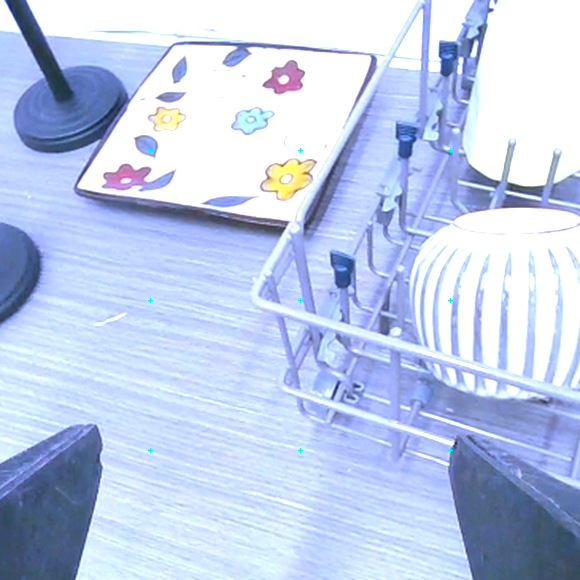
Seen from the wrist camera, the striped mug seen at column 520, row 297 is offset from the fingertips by 104 mm to the right.
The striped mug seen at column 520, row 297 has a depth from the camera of 267 mm.
